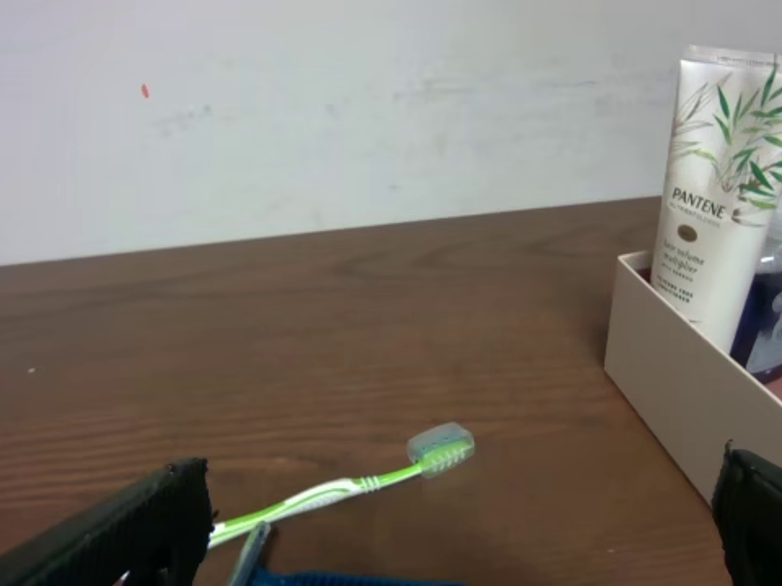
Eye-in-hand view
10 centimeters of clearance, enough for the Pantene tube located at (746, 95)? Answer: Yes.
